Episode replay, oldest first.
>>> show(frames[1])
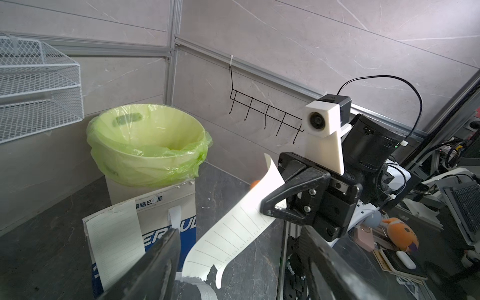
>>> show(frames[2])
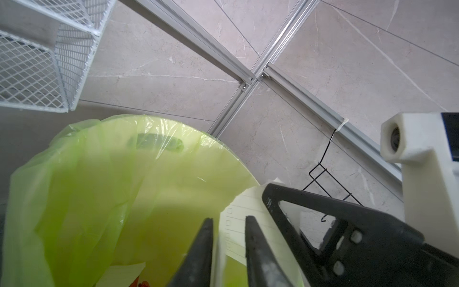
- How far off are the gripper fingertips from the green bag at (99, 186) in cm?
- Distance is 15.9 cm.
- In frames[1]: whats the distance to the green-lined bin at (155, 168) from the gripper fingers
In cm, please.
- My estimate: 33.2 cm.
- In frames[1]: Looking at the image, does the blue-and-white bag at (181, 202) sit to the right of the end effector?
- No.
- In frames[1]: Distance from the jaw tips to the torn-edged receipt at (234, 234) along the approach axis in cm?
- Something like 4.8 cm.
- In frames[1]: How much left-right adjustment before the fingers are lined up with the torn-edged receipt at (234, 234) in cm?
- 0.5 cm left, approximately.
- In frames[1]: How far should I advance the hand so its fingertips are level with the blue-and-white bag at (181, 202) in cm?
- It's 21.6 cm.
